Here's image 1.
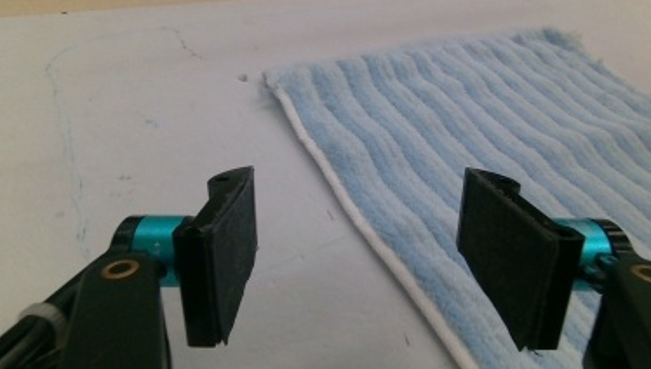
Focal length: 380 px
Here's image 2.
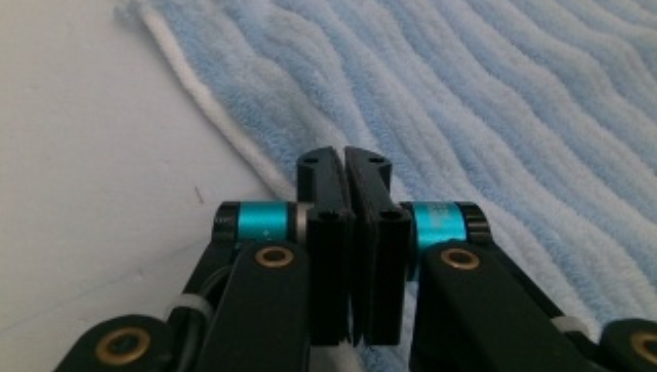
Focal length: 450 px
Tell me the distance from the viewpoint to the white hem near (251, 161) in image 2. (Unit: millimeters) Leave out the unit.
121

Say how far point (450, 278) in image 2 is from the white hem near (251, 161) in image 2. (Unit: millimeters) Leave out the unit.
69

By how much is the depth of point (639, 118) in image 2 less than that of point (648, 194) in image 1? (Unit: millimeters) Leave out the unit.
44

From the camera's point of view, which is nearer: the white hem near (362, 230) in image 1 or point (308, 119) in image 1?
white hem near (362, 230) in image 1

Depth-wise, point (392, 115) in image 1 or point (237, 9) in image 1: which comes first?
point (392, 115) in image 1

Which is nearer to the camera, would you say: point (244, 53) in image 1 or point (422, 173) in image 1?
point (422, 173) in image 1

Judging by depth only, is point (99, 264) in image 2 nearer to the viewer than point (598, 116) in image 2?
Yes

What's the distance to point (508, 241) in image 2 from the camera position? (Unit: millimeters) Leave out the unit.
124

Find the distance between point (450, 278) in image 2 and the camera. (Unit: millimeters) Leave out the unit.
69

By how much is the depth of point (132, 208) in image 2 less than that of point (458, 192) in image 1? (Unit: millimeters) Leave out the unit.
73

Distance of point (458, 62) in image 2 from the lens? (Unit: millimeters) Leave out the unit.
159

